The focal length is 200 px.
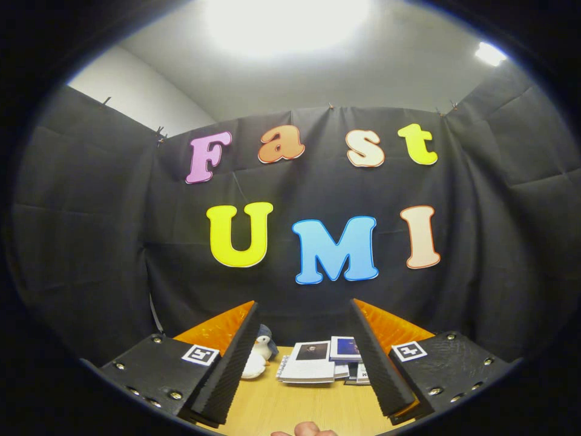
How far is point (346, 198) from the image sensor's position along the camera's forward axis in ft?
2.818

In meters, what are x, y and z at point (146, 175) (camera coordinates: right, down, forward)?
(-0.989, -0.339, 1.073)

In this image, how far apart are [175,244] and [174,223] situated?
140 millimetres

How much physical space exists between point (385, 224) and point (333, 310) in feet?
1.599

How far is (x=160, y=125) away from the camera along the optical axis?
144.3 centimetres

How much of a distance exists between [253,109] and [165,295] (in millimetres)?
2514

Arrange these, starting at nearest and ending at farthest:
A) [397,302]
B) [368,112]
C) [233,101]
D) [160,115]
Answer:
[397,302], [368,112], [160,115], [233,101]

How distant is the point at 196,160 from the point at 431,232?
1361 mm

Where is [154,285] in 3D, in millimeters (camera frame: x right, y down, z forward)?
(-830, 447, 920)

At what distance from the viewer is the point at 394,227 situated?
0.792 metres

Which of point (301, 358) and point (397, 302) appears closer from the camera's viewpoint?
point (301, 358)

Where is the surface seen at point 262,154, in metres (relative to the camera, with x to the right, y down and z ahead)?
(-0.150, -0.386, 1.003)

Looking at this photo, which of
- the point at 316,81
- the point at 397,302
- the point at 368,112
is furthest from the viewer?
the point at 316,81

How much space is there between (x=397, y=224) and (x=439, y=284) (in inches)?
16.02

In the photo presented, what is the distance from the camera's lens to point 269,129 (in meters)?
1.042

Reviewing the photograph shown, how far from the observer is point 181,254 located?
0.930m

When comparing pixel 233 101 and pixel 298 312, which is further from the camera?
pixel 233 101

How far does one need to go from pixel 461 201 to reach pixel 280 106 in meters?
2.307

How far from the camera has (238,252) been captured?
0.879 m

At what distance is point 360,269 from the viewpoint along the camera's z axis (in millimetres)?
774

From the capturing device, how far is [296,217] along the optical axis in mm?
878

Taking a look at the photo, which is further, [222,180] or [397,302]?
[222,180]

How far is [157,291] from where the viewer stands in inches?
35.80
